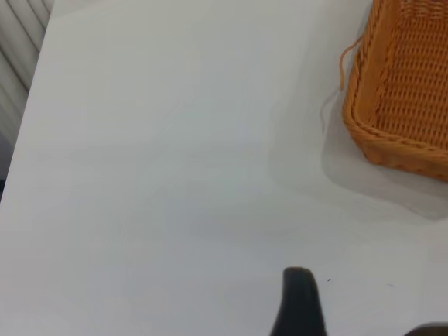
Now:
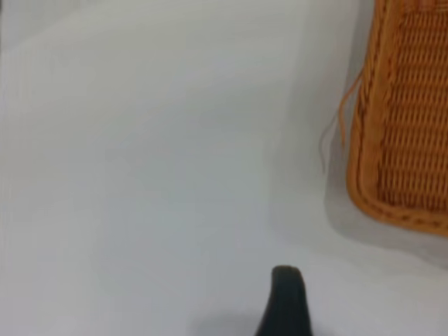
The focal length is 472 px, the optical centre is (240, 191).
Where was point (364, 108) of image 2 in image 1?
[362, 61]
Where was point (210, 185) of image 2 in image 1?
[220, 135]
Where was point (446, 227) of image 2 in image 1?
[429, 149]
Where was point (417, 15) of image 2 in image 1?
[414, 20]
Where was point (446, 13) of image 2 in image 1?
[438, 20]
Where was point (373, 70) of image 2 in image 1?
[372, 34]
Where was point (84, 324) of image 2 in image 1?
[88, 237]
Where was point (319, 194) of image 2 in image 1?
[318, 150]
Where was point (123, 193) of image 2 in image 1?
[141, 135]
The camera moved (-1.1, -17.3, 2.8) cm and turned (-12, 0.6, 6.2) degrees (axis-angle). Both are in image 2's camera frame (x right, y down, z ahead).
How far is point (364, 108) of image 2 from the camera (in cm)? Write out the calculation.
Match in image 1: (362, 61)
Lens distortion: small
Without the rotation = (362, 61) rotated by (12, -0.6, -6.2) degrees = (346, -67)
Shift in y = -67 − 108 = -175 px
Pixels from centre = -67 − 191 = -258 px
Depth = (focal length × move down − pixels from centre × move ahead) / shift = (472 × (-17.3) − (-258) × 2.8) / (-175) = (-8165.6 − (-722.4)) / (-175) = -7443.2 / (-175) = 42.5 cm
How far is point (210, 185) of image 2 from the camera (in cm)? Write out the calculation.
Match in image 1: (220, 135)
Lens distortion: small
Without the rotation = (220, 135) rotated by (12, -0.6, -6.2) degrees = (202, 34)
Shift in y = 34 − 185 = -151 px
Pixels from centre = 34 − 191 = -157 px
Depth = (focal length × move down − pixels from centre × move ahead) / shift = (472 × (-17.3) − (-157) × 2.8) / (-151) = (-8165.6 − (-439.6)) / (-151) = -7726 / (-151) = 51.2 cm
